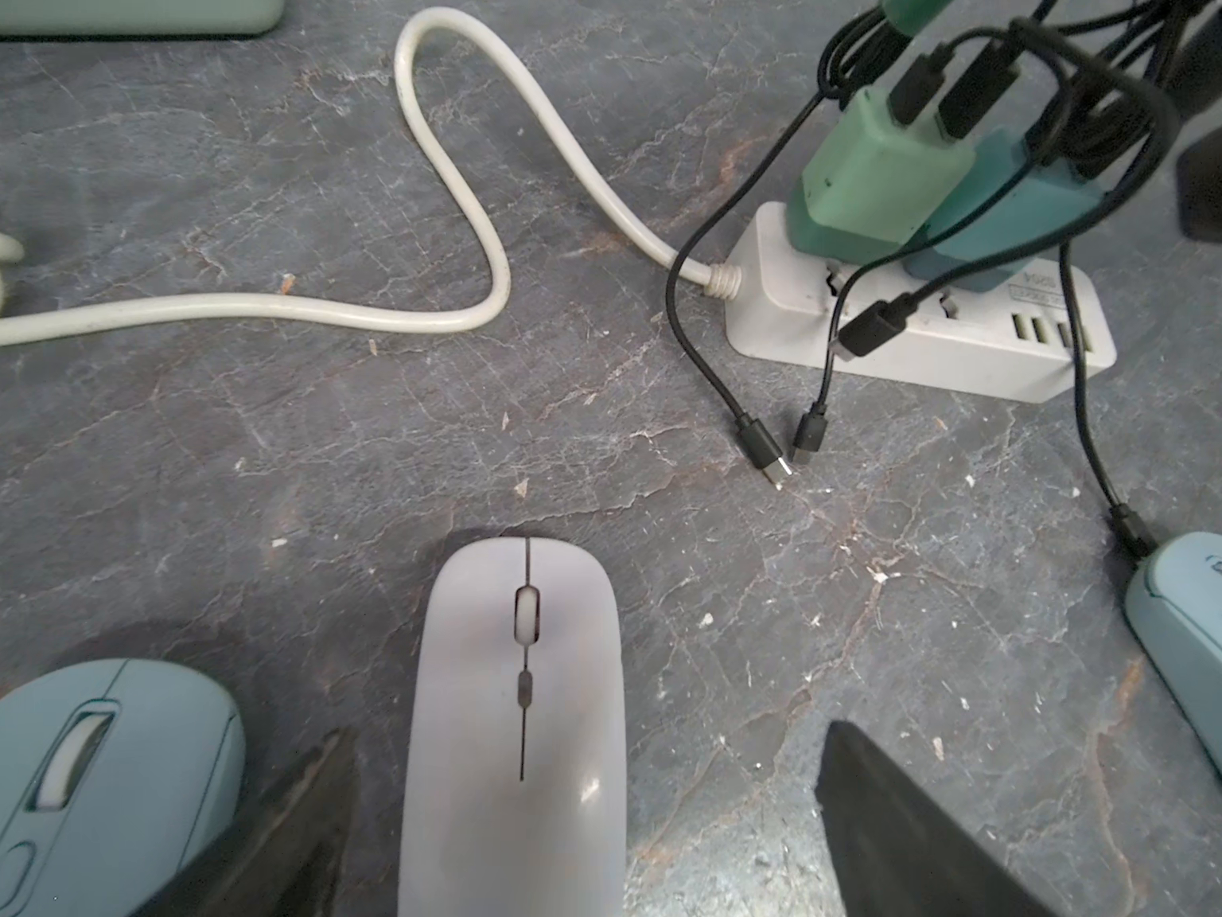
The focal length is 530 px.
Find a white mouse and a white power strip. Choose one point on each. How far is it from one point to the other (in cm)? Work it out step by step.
White mouse: at (511, 873), depth ≈ 12.4 cm
White power strip: at (983, 343), depth ≈ 20.6 cm
Difference across the image ≈ 21.6 cm
Depth difference = 20.6 - 12.4 = 8.2 cm
Distance = √(difference across the image² + depth difference²) = √(21.6² + 8.2²) = 23.1 cm
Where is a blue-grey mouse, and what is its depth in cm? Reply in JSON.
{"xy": [81, 794], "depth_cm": 11.3}
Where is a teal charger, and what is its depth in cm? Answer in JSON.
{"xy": [1052, 197], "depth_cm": 17.2}
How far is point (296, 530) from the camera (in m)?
0.165
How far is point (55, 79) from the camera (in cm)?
20.0
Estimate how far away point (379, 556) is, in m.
0.166
